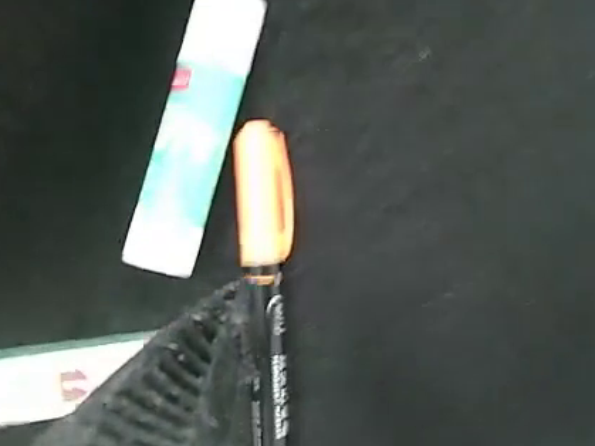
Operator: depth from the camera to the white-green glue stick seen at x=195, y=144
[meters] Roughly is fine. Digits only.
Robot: 0.18
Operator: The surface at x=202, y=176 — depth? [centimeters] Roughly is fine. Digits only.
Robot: 18
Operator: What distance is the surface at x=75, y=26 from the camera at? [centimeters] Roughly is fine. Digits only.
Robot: 20
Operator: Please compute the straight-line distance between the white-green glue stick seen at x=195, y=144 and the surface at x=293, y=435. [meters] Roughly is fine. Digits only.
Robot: 0.10
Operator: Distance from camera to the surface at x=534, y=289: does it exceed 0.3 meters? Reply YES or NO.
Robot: NO.
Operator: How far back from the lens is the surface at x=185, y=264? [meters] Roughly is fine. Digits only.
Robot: 0.18
